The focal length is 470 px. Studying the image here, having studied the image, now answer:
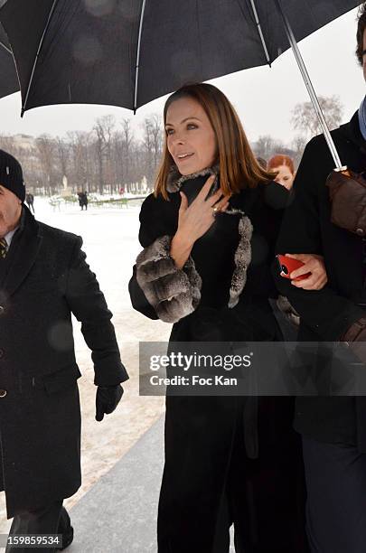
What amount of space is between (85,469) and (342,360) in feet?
6.48

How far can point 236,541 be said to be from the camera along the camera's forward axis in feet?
5.79

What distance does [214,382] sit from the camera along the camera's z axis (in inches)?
65.6

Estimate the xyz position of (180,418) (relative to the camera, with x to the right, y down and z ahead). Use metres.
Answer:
(-0.01, 0.51, 1.71)

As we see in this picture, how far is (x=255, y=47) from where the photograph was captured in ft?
5.93

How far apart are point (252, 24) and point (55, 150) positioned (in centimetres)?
5091

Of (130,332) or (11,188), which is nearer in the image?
(11,188)

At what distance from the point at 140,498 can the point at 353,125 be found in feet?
6.76

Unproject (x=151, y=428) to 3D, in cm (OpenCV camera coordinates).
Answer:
(-21, 102, 318)

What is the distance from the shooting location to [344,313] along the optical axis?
3.78 feet

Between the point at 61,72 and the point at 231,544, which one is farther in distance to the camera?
the point at 231,544

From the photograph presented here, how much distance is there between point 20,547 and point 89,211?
27.4 meters

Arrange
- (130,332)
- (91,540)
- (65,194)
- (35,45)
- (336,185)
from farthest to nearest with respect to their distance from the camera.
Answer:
(65,194), (130,332), (91,540), (35,45), (336,185)

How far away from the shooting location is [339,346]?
124 cm

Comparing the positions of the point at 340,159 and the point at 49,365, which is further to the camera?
the point at 49,365

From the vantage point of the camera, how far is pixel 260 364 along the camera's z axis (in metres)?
1.63

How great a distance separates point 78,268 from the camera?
1868 millimetres

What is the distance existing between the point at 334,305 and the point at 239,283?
483 mm

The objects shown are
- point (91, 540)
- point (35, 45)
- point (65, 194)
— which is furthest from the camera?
point (65, 194)

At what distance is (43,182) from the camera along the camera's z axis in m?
49.8

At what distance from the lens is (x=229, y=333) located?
5.32ft

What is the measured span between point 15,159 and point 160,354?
3.20 metres

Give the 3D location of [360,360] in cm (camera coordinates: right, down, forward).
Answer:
(44, 21, 117)
